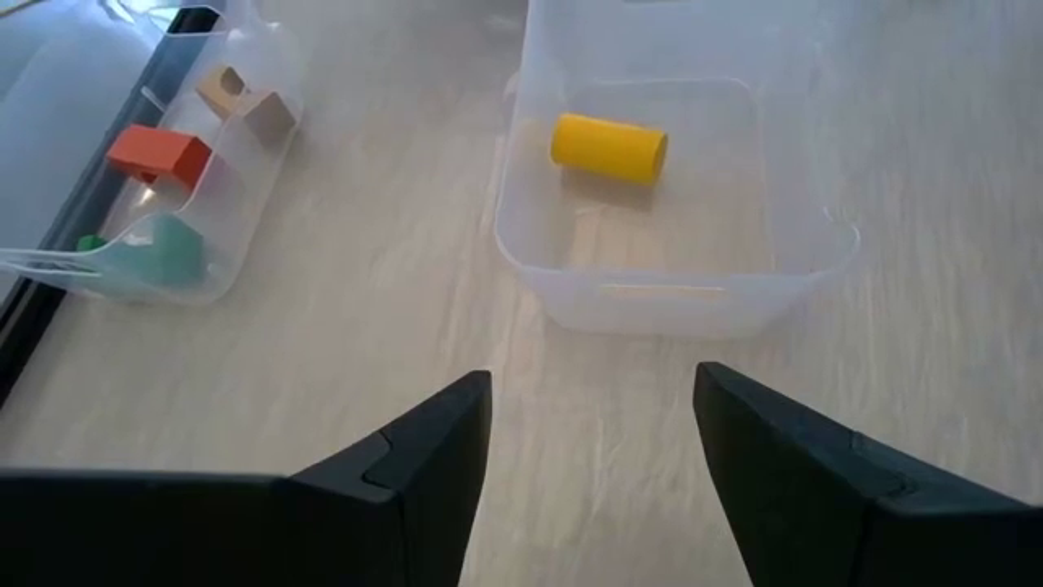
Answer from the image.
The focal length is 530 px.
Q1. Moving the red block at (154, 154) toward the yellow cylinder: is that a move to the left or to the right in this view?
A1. Right

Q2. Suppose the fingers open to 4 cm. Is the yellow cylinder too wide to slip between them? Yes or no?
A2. No

